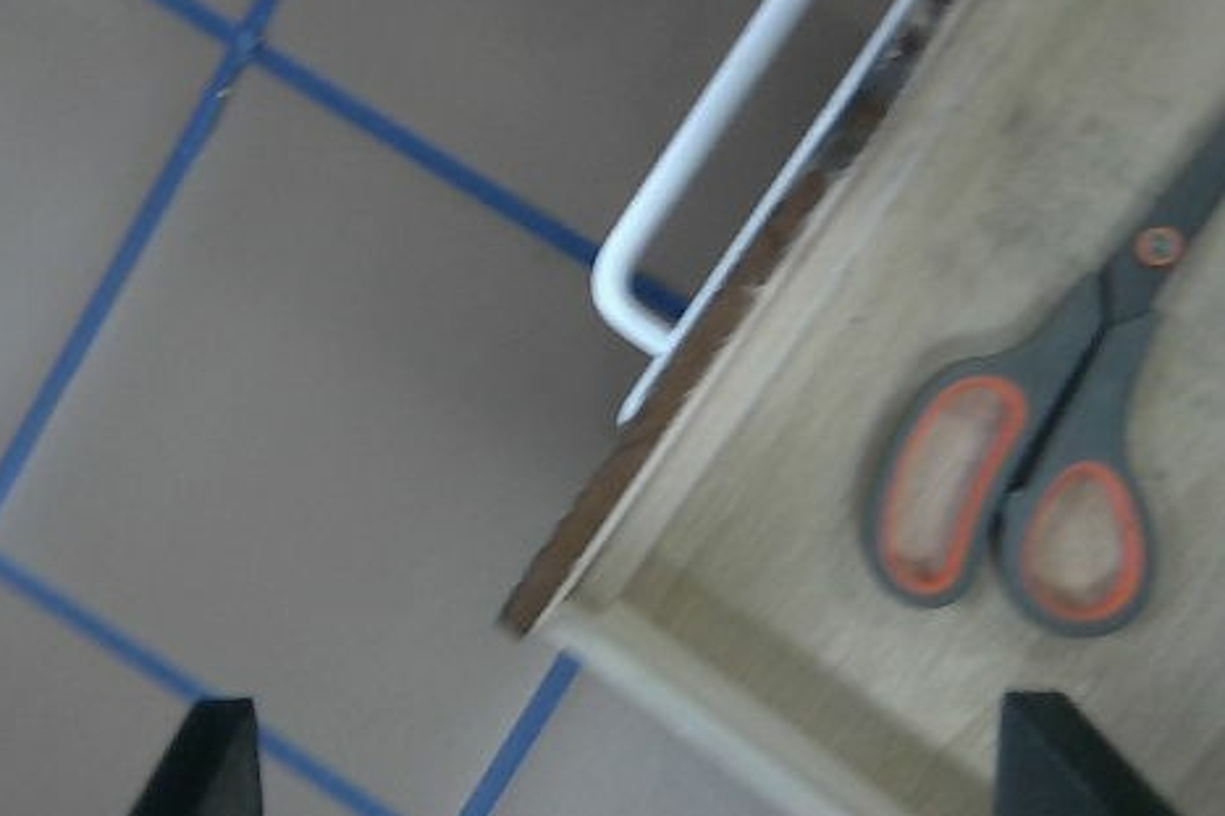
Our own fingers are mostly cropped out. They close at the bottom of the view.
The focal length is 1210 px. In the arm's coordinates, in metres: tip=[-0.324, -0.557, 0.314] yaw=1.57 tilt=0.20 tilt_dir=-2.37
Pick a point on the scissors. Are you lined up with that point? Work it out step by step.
Scissors: pixel (1005, 452)
Spot straight below the gripper: (665, 589)
Offset right in the image: about 0.098 m
Offset up in the image: about 0.041 m
Image right, in the arm's axes = (cos(yaw), sin(yaw)) = (cos(1.57), sin(1.57)) = (0.001, 1.000)
Image up, in the arm's axes = (-sin(yaw), cos(yaw)) = (-1.000, 0.001)
Move = offset right * image right + offset up * image up = 0.098 * (0.001, 1.000) + 0.041 * (-1.000, 0.001) = (-0.041, 0.098) m
New position = tip + move = (-0.324, -0.557) + (-0.041, 0.098) = (-0.365, -0.459) m
Length of the move = sqrt((-0.041)^2 + 0.098^2) = 0.106 m
Lined up (within 0.02 m)? 0.106 >= 0.02, so no
